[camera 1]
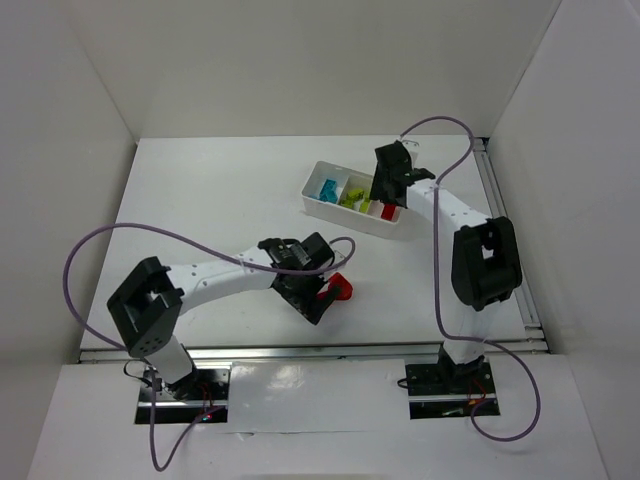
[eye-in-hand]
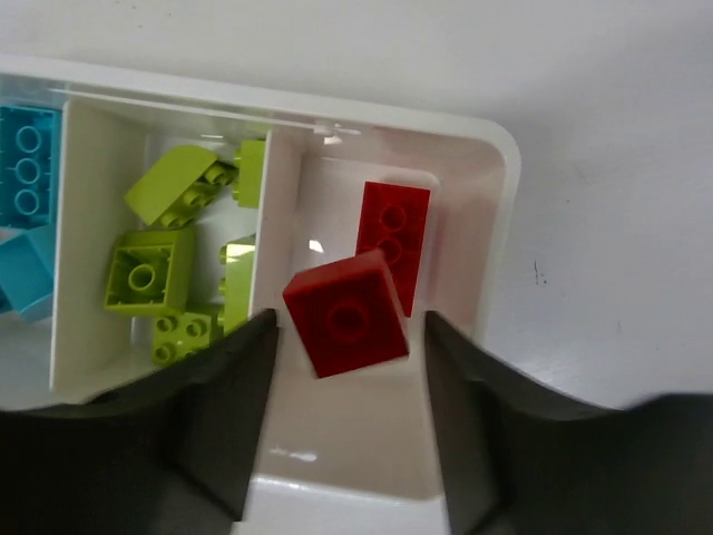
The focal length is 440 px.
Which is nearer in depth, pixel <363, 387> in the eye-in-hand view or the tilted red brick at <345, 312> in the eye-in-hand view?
Pretty sure it's the tilted red brick at <345, 312> in the eye-in-hand view.
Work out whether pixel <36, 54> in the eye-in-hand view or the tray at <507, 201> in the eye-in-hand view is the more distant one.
Pixel <36, 54> in the eye-in-hand view, it's more distant.
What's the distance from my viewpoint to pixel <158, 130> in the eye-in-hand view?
Maybe 224mm.
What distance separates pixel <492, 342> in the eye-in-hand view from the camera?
244mm.
